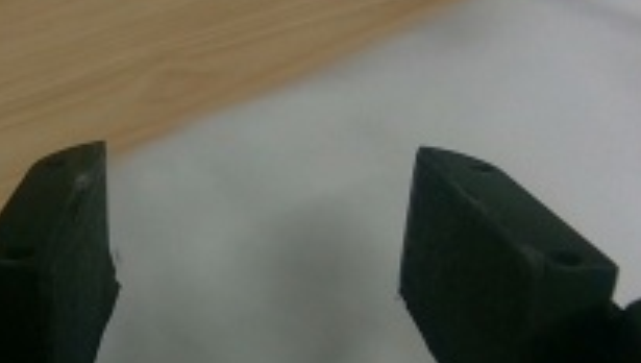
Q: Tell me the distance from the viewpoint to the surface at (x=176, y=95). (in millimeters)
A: 199
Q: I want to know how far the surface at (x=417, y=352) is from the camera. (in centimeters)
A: 16.6
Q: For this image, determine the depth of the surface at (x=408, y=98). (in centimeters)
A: 21.0
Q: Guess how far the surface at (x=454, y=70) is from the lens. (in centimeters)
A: 22.0
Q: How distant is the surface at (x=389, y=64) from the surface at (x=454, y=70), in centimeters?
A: 2.0
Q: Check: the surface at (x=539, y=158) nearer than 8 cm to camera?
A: No.
